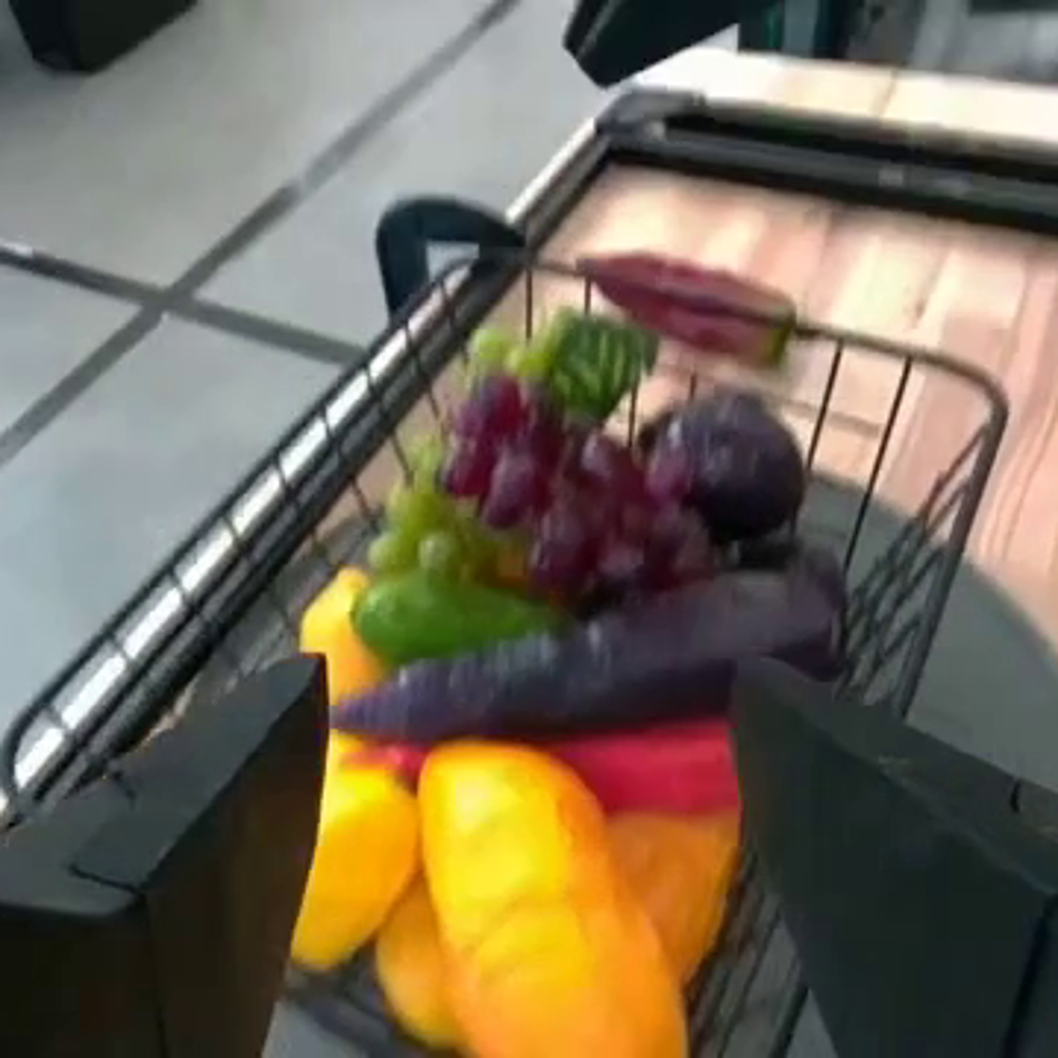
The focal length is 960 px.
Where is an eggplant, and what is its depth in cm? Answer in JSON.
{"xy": [627, 671], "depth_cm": 29.6}
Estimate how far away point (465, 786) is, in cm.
28.9
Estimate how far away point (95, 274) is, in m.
2.28
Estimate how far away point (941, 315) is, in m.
0.53
